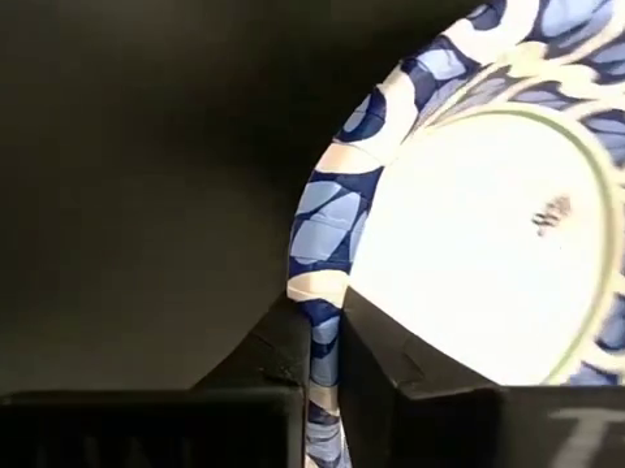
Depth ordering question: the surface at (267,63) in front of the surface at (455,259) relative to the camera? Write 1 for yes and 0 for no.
1
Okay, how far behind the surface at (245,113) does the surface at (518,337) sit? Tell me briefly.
The surface at (518,337) sits 1.1 in further back.
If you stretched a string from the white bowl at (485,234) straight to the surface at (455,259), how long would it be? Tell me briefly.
Close to 0.6 in.
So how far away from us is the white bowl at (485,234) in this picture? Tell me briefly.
Somewhere near 6.5 in.
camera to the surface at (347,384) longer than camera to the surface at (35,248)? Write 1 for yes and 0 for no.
0
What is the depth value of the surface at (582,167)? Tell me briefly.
About 6.2 in from the camera.
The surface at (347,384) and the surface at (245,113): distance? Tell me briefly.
3.9 in or so.
